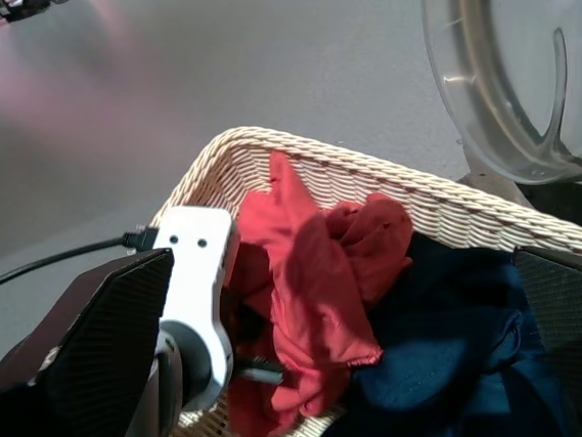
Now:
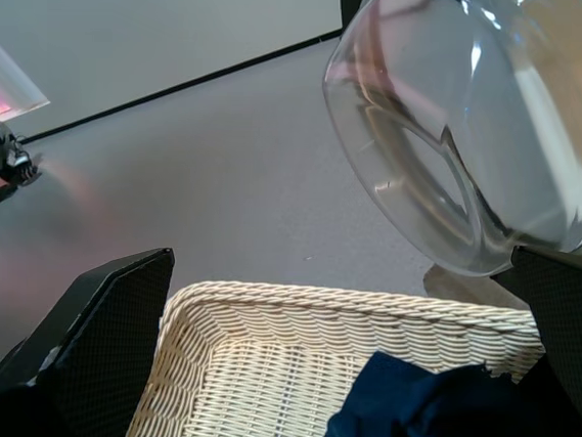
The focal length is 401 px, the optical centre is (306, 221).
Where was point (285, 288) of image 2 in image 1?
[335, 149]
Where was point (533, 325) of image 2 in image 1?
[570, 236]
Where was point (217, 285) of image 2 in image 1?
[267, 132]
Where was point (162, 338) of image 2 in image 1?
[206, 170]
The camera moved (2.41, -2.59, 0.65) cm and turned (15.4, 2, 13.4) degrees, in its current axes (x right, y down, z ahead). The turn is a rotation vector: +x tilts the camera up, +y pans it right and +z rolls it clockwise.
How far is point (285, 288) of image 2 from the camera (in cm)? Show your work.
In image 1: (335, 149)
Lens distortion: small
With the camera's turn undone = (335, 149) rotated by (-15.4, -2, -13.4) degrees = (316, 254)
Shift in y = 254 - 288 = -34 px
Pixels from centre = 254 - 221 = 33 px
Depth = (focal length * move down - pixels from centre * move ahead) / shift = (401 * (-2.59) - 33 * 0.65) / (-34) = (-1038.59 - 21.45) / (-34) = -1060.04 / (-34) = 31.2 cm
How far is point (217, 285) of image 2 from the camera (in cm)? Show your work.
In image 1: (267, 132)
Lens distortion: small
With the camera's turn undone = (267, 132) rotated by (-15.4, -2, -13.4) degrees = (247, 253)
Shift in y = 253 - 285 = -32 px
Pixels from centre = 253 - 221 = 32 px
Depth = (focal length * move down - pixels from centre * move ahead) / shift = (401 * (-2.59) - 32 * 0.65) / (-32) = (-1038.59 - 20.8) / (-32) = -1059.39 / (-32) = 33.1 cm
